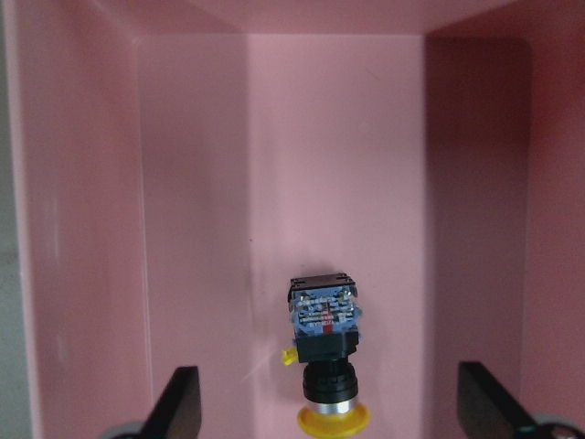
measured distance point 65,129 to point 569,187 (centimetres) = 23.3
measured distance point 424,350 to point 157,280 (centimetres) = 15.5
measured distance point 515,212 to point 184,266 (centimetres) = 18.7
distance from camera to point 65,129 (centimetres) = 16.3
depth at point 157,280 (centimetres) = 23.0
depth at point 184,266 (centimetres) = 23.1
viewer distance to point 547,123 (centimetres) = 22.7
